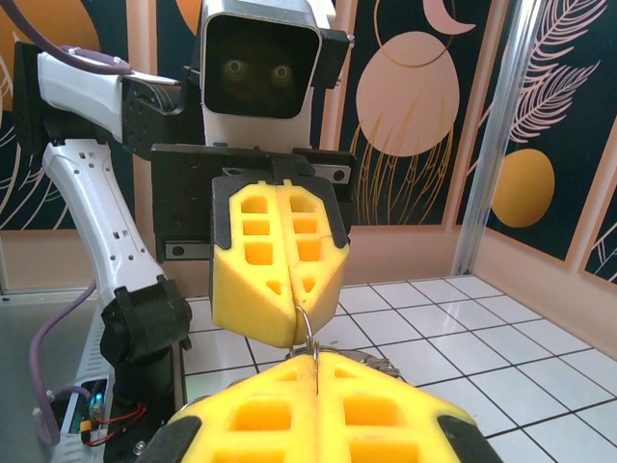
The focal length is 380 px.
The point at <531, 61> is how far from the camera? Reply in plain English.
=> 82.1 cm from the camera.
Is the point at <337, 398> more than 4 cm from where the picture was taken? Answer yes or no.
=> yes
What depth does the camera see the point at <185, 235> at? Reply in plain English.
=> 18.6 cm or so.
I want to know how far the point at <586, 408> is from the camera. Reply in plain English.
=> Looks like 53.2 cm.
